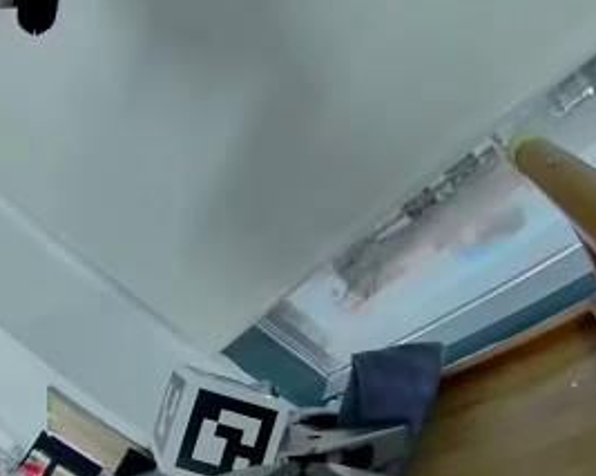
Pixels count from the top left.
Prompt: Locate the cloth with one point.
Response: (x=391, y=381)

